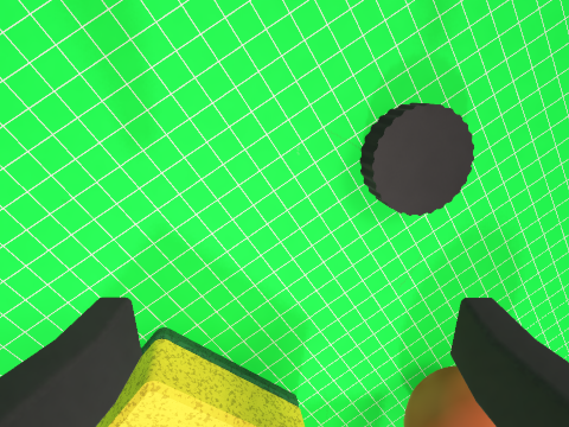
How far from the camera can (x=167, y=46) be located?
0.369ft

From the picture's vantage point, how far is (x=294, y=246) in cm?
14.1

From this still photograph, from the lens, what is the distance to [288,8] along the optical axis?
11.5cm

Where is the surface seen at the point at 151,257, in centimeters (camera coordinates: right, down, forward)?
(-4.8, 1.6, 13.2)

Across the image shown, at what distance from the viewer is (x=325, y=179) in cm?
13.5

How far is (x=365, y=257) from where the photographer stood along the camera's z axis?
149mm

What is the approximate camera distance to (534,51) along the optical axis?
134 millimetres

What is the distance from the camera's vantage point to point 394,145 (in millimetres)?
123

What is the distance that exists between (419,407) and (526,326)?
0.251ft

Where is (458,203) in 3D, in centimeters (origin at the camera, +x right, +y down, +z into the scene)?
(7.3, -0.4, 14.9)

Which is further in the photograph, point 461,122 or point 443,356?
point 443,356

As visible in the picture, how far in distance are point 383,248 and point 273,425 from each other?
8.0cm

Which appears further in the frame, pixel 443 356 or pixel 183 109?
pixel 443 356

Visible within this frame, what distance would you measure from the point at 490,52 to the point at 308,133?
75 millimetres

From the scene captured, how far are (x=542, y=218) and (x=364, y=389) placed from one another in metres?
0.114

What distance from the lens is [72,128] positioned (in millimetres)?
115
